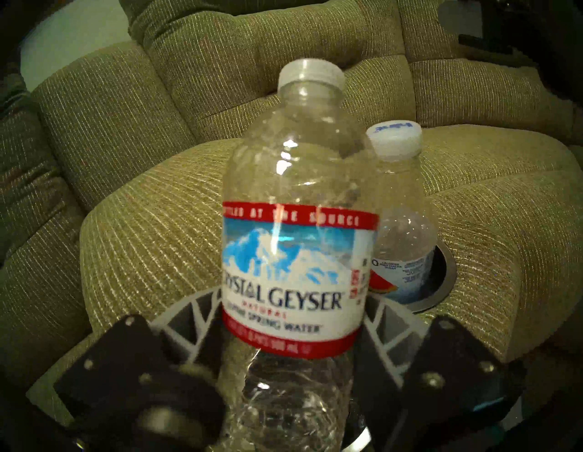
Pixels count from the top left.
Does the gap between the lens and the spot at pixel (298, 375) exceed 10 centimetres? Write 1 for yes and 0 for no.
Answer: 0
Which is at less depth: the spot at pixel (382, 232) or the spot at pixel (371, 69)?
Answer: I'd say the spot at pixel (382, 232).
How far away does the spot at pixel (463, 283) sit from the point where this was shot?
Answer: Close to 16.5 centimetres.
Depth estimate for the spot at pixel (391, 256), please.
Answer: Close to 15.7 centimetres.
